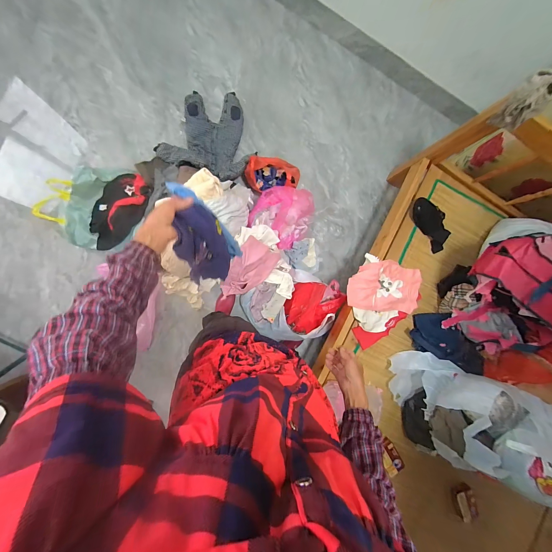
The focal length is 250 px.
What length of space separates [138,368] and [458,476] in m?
1.439

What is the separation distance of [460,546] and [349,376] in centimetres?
116.8

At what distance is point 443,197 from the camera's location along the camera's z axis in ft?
3.550

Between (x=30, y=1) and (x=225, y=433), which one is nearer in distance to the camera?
(x=225, y=433)

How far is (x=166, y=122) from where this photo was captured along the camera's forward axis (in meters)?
1.151

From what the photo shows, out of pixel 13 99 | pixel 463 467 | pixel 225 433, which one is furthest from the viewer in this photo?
pixel 13 99

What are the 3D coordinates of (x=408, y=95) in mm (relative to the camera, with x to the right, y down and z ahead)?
(702, -959, 1331)

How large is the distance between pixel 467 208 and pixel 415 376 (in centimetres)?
72.4

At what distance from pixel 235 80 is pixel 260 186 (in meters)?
0.561

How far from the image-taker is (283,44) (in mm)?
1206

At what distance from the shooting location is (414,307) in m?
1.045

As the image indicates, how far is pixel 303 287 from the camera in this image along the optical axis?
1.144 metres

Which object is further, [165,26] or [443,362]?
[165,26]

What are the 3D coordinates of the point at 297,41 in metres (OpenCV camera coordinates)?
(0.101, -1.124, 1.204)

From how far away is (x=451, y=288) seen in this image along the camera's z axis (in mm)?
1025

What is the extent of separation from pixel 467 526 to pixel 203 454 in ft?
4.726

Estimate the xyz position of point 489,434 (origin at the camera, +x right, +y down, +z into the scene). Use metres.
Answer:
(0.690, 0.510, 0.809)

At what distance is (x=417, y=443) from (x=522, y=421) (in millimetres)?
375

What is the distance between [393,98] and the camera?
1.308 meters

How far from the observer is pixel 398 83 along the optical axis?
134.2cm

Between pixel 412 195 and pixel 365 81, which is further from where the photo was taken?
pixel 365 81

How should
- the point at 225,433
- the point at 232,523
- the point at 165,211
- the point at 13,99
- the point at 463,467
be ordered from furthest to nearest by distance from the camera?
1. the point at 13,99
2. the point at 463,467
3. the point at 165,211
4. the point at 225,433
5. the point at 232,523

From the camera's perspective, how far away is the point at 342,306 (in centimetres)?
109.5
